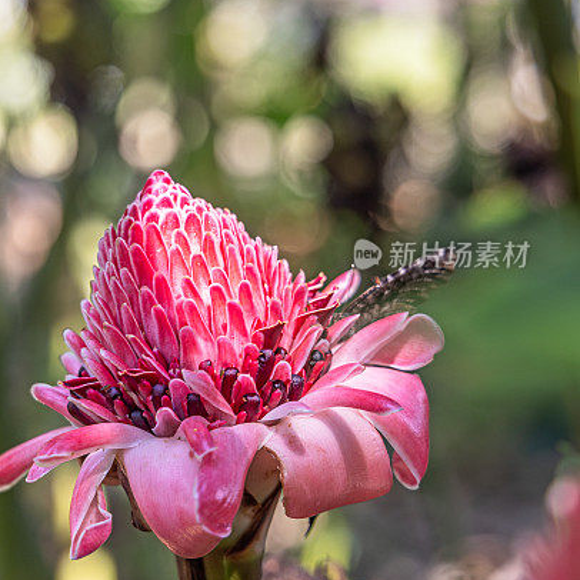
the outer pink petal @ <192, 485> depth estimate - 16.4in
the pink flower head @ <222, 382> distance from lens - 17.9in
the flower center @ <200, 389> camera range - 17.3in
range to the spot at pixel <229, 272> - 18.5in
direct distance the flower center @ <200, 389>–the pink flower head @ <222, 382> - 0.6in
camera range to the spot at pixel <157, 499> - 16.5in
the spot at pixel <229, 245> depth - 18.7in
the spot at pixel <362, 289> camera distance - 18.9in
